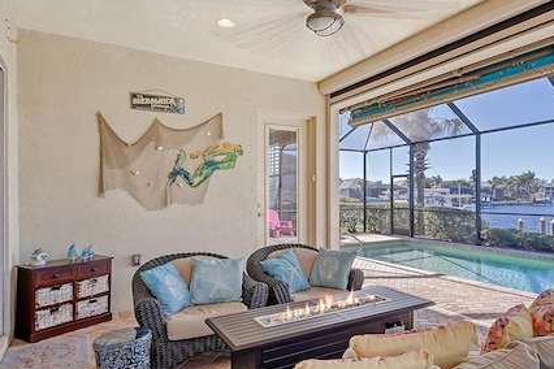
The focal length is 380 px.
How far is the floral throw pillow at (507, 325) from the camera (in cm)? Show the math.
Endpoints: (481, 348), (533, 329)
Real size ≈ 21.7 cm
Apparent size = √((533 - 481)² + (348 - 329)²) = 55 px
Distance from the camera = focal length × real size / apparent size = 380 × 21.7 / 55 = 149.9 cm
